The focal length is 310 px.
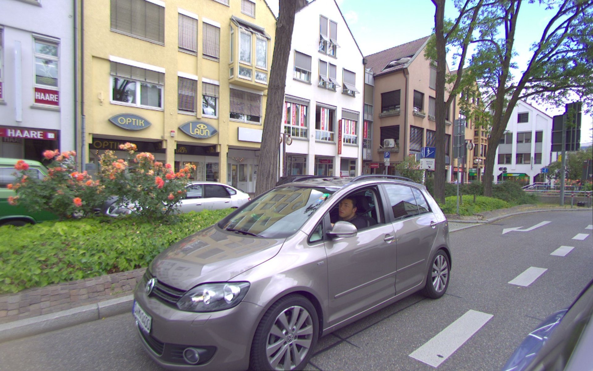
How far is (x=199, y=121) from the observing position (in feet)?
58.2

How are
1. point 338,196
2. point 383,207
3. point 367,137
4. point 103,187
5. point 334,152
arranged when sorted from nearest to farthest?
point 338,196
point 383,207
point 103,187
point 334,152
point 367,137

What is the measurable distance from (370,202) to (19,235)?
511 centimetres

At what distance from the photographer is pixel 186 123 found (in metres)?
17.1

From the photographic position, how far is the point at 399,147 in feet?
95.0

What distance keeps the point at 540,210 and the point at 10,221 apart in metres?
21.0

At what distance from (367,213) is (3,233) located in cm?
529

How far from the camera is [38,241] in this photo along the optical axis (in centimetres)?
426

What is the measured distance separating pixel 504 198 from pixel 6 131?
930 inches

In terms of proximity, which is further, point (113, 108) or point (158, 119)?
point (158, 119)

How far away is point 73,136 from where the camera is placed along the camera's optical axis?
45.3 feet

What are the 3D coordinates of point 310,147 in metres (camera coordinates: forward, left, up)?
(23.73, -1.42, 2.54)

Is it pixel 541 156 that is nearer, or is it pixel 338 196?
pixel 338 196

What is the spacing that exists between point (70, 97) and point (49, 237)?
12220 mm

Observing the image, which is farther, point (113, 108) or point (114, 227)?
point (113, 108)

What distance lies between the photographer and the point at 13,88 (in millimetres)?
12587

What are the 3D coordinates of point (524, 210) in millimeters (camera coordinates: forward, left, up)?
(15194, -11504, -1341)

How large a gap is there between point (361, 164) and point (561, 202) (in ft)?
45.9

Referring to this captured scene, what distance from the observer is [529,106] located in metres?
49.9

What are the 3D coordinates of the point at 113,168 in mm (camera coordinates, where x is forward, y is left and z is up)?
(5279, 3081, 220)

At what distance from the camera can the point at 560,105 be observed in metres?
20.2

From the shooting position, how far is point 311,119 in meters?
23.6

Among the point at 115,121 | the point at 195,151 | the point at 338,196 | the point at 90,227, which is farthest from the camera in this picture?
the point at 195,151
